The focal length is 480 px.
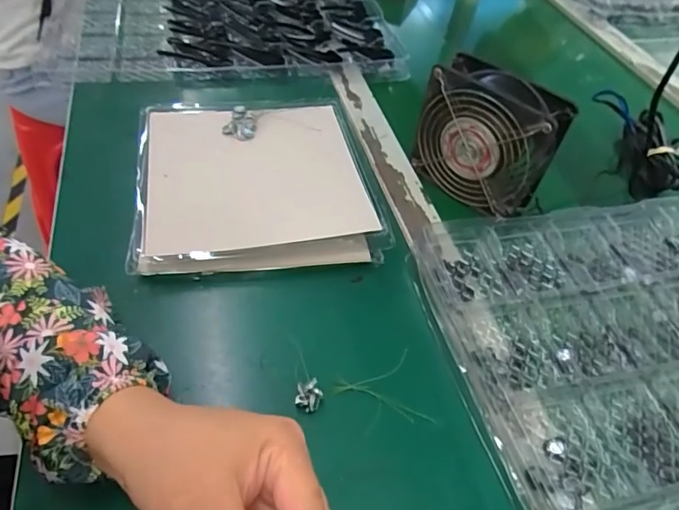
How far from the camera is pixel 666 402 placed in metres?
0.35

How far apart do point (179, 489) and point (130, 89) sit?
0.48 m

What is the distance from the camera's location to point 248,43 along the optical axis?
603 millimetres

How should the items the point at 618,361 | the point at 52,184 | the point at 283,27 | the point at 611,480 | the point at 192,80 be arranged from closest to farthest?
the point at 611,480 → the point at 618,361 → the point at 192,80 → the point at 283,27 → the point at 52,184

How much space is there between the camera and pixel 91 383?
229 mm

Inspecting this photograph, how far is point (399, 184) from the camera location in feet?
1.60

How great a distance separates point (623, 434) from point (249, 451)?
257mm

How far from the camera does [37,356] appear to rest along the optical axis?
0.24 m

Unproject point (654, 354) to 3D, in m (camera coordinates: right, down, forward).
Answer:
(0.237, 0.075, 0.381)

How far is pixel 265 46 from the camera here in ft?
2.05

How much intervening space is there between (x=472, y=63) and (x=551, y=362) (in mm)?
272

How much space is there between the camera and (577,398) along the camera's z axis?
337 millimetres

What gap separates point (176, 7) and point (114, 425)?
0.63m

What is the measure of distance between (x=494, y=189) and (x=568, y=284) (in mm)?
110

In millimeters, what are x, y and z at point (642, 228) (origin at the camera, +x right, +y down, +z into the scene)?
(284, -25, 474)

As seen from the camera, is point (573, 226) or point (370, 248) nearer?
point (370, 248)

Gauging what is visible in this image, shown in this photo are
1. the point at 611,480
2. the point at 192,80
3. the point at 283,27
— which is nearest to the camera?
the point at 611,480

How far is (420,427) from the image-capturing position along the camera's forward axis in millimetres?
326

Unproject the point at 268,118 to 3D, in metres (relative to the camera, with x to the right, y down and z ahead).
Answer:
(-0.075, -0.142, 0.499)

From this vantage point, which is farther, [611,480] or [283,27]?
[283,27]

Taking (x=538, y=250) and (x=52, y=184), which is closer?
(x=538, y=250)

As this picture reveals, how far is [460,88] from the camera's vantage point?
1.410 ft

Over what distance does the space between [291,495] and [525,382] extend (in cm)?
20.8
